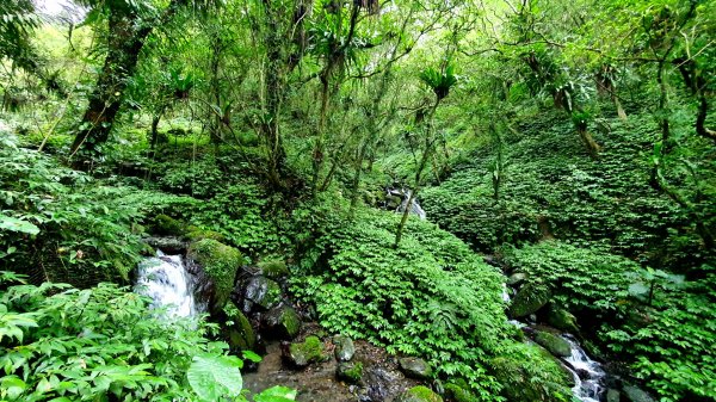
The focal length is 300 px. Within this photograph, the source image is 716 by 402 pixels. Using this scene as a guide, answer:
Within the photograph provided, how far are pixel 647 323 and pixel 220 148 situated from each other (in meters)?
9.70

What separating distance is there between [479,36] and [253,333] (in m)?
9.95

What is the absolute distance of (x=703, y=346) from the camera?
13.6 feet

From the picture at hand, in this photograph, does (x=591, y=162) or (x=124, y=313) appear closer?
(x=124, y=313)

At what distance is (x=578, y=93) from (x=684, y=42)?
5.36 metres

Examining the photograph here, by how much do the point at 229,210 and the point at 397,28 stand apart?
5.14m

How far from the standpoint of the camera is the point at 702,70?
15.3 feet

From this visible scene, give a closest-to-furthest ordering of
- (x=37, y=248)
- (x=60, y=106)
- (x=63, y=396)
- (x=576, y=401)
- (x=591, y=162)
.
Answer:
(x=63, y=396) < (x=37, y=248) < (x=576, y=401) < (x=60, y=106) < (x=591, y=162)

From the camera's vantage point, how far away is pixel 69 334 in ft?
5.16

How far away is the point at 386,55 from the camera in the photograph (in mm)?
6836

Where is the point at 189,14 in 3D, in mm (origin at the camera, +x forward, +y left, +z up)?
(3852, 2177, 2400)

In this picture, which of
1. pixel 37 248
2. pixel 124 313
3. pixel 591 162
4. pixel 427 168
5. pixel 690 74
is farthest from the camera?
pixel 427 168

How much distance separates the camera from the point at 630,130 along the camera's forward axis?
9.09 metres

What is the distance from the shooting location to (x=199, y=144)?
323 inches

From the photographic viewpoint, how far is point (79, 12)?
289 centimetres

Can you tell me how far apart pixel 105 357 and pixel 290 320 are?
355 centimetres

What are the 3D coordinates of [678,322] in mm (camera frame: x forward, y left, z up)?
(4535, -4863, -1847)

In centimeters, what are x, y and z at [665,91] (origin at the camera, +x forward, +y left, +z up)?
(462, -475, 170)

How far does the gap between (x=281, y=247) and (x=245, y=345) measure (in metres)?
2.02

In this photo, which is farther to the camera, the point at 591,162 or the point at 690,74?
the point at 591,162

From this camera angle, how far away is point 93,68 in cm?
404

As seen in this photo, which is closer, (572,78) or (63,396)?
(63,396)

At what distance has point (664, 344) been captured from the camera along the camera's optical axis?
4.52 m
